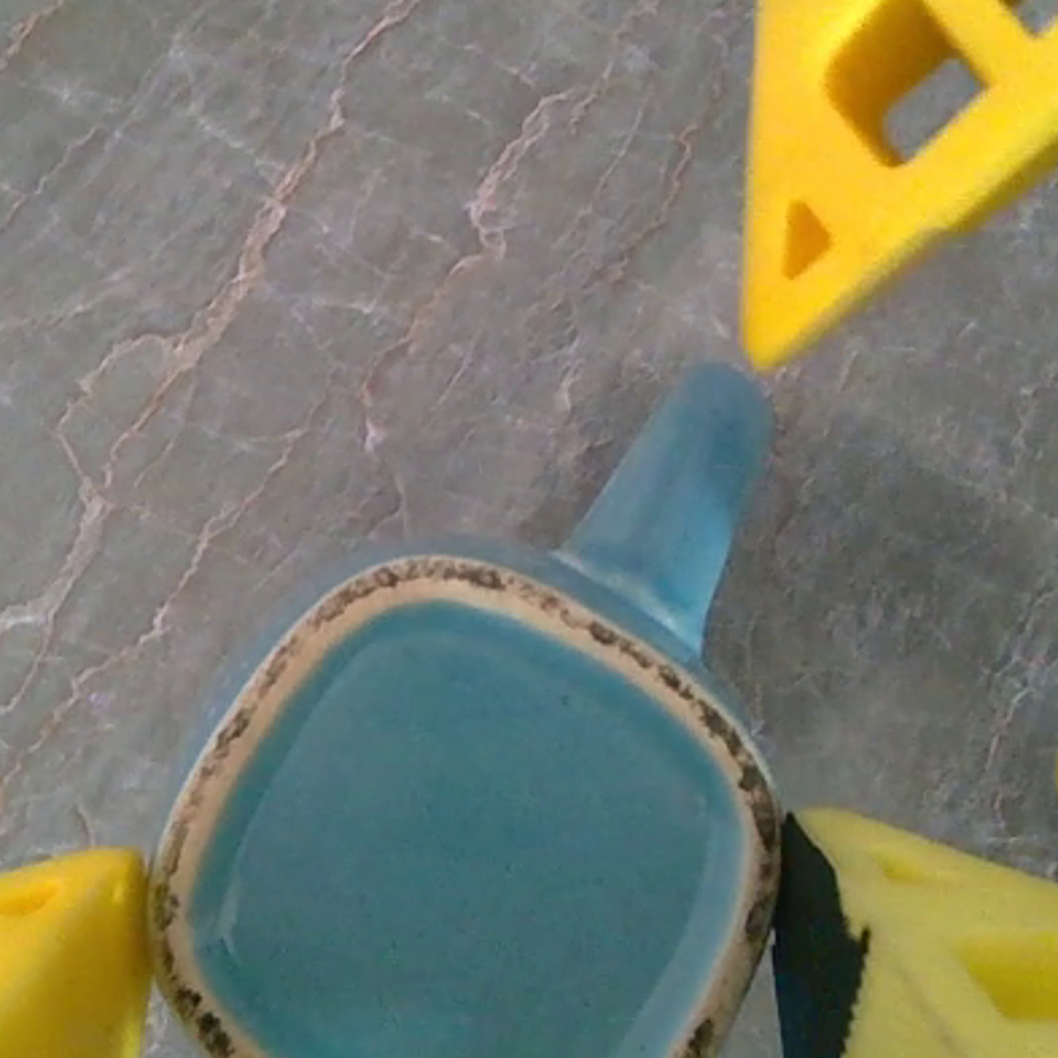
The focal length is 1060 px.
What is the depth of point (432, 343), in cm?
21.1
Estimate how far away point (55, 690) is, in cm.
19.5
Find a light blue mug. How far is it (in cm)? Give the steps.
Location: (467, 862)
Endpoints: (198, 757), (747, 741)
Size in pixels = √((747 − 198)² + (757 − 741)²) = 549 px
Actual size ≈ 4.8 cm
Depth = focal length × actual size / size in pixels = 1060 × 4.8 / 549 = 9.3 cm
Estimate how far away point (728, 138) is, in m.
0.222
